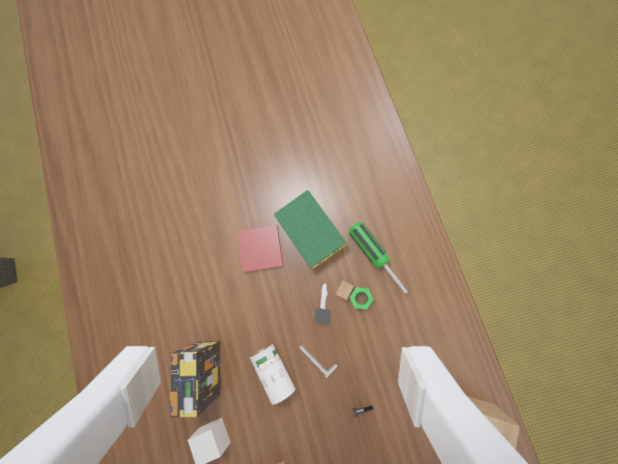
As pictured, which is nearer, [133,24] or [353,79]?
[353,79]

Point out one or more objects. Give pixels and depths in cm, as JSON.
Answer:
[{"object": "sponge", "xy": [310, 229], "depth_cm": 39.2}, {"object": "tile", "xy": [260, 248], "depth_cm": 42.0}, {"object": "battery", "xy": [272, 374], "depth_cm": 36.8}, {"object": "screwdriver", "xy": [372, 249], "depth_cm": 38.4}, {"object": "block", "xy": [344, 290], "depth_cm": 39.4}, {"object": "nut", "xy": [366, 304], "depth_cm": 38.4}]

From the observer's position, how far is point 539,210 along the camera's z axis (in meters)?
1.086

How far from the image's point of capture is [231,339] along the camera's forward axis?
412mm

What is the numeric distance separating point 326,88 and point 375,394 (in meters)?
0.426

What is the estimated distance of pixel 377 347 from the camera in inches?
15.27

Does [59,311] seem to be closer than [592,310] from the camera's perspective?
No

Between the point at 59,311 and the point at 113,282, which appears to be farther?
the point at 59,311

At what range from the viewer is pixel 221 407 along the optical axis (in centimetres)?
40.0

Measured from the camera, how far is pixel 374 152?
0.426m

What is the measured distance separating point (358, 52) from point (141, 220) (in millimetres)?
410

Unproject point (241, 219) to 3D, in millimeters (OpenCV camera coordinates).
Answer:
(-96, -17, 436)

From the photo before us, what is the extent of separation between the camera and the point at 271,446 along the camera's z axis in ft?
1.265

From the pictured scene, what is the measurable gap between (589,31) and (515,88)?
0.356 m

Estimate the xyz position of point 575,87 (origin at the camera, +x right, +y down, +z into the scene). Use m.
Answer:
(0.998, -0.539, 1.134)

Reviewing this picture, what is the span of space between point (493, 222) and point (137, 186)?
1.127 m

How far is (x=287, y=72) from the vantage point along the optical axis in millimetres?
462

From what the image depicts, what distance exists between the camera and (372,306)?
0.396 metres
